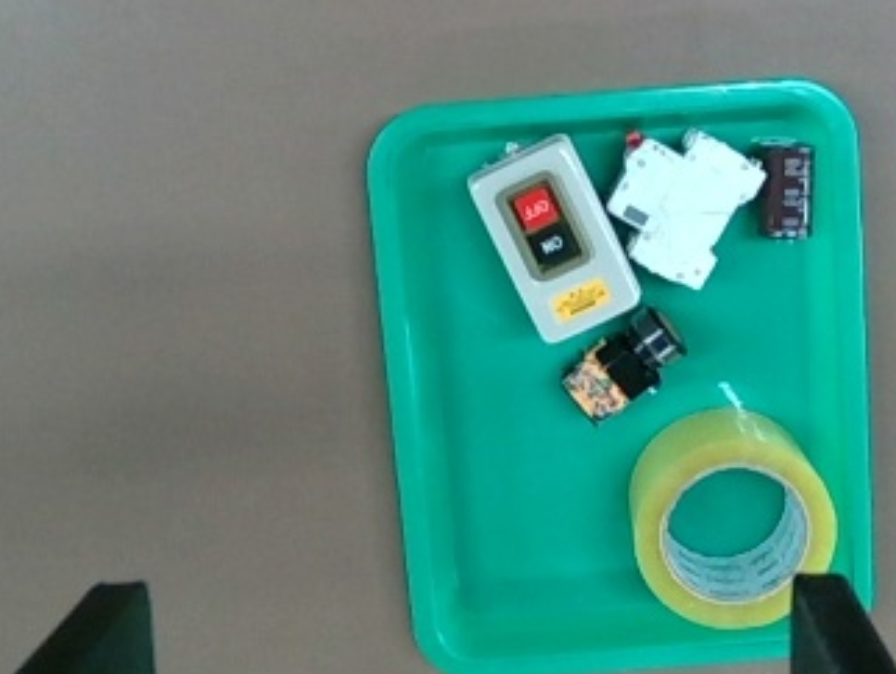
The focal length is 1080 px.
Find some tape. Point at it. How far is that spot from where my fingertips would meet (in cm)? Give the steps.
Where the fingertips would meet: pixel (478, 598), depth ≈ 16.4 cm
Tape: pixel (738, 589), depth ≈ 60.4 cm
Forward = object depth - fingertip depth = 60.4 - 16.4 = 44.0 cm
Right of the fingertips ≈ 11.9 cm
Down from the fingertips ≈ 16.1 cm
Distance = sqrt(forward^2 + right^2 + down^2) = sqrt(44.0^2 + 11.9^2 + 16.1^2) = 48.3 cm
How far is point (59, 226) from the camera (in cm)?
60.7
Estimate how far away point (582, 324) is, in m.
0.566
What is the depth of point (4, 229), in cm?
60.7
